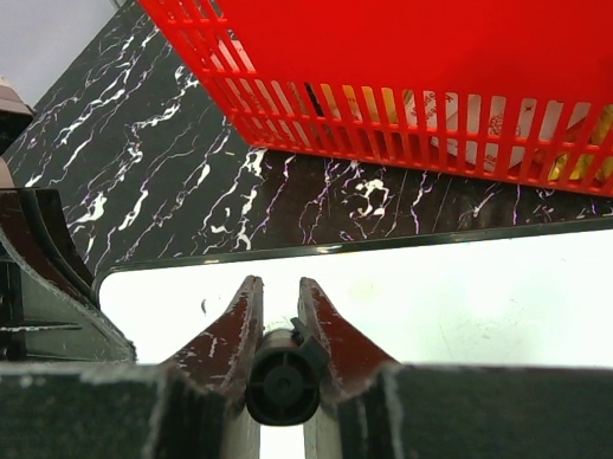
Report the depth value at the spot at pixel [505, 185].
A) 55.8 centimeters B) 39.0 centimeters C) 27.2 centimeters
B
